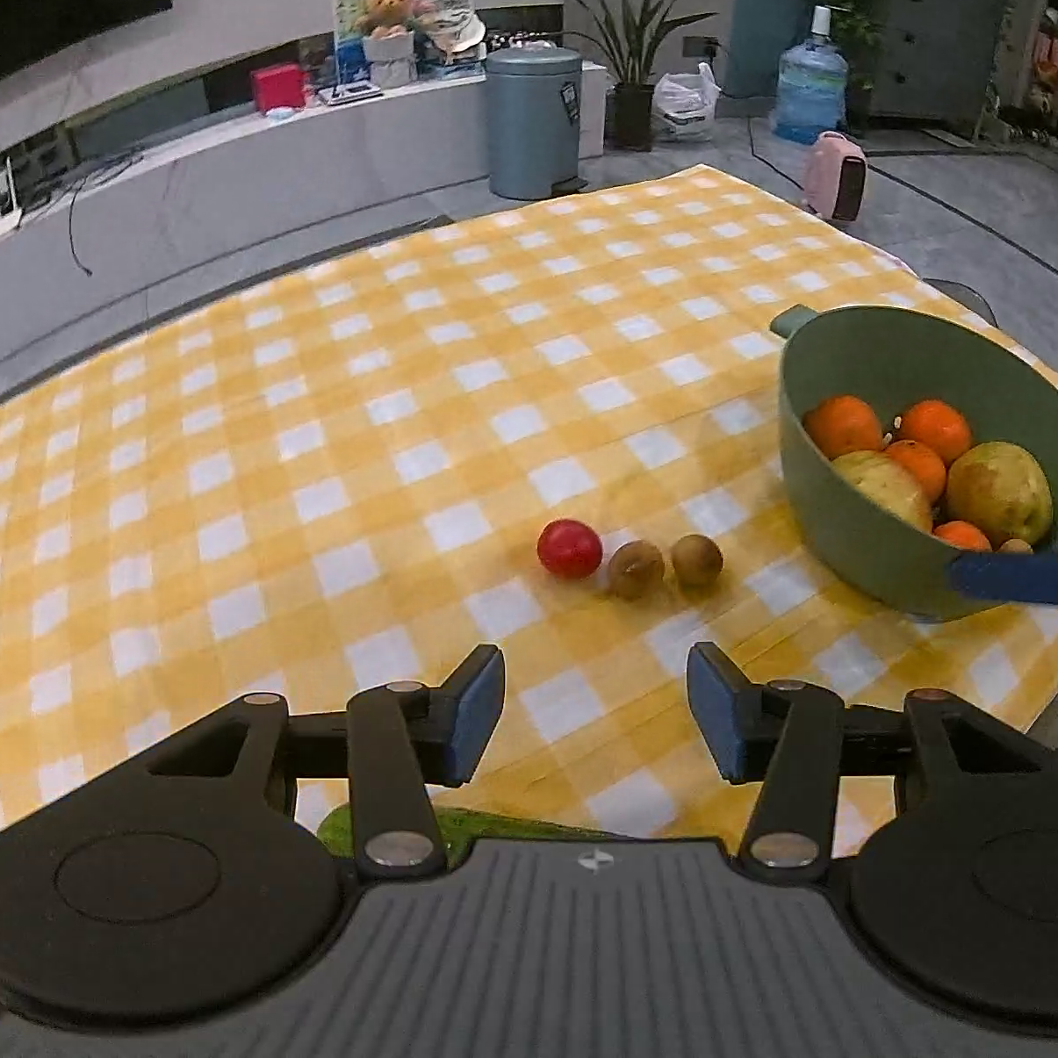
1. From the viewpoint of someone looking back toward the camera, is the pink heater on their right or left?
left
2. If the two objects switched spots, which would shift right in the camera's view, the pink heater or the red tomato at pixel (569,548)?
the red tomato
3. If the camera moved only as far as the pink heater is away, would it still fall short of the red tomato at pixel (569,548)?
no
